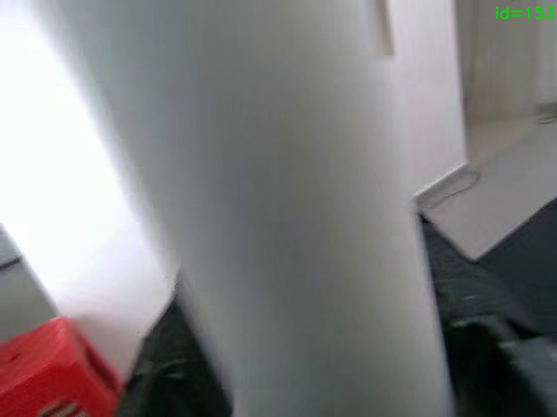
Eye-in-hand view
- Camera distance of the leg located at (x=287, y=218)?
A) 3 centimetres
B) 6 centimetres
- B
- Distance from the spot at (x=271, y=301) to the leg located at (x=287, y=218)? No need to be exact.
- 2 centimetres
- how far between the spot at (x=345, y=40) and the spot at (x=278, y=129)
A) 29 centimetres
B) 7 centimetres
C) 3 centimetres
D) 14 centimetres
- C
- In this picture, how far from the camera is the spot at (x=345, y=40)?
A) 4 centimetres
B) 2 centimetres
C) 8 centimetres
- C
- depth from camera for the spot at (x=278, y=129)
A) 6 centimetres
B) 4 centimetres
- A
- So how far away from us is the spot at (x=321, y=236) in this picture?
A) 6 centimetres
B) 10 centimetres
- A
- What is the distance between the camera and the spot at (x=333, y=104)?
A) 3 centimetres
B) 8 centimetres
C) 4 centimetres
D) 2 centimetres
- B
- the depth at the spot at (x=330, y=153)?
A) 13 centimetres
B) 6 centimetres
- B
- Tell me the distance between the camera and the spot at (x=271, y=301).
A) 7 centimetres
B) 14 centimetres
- A
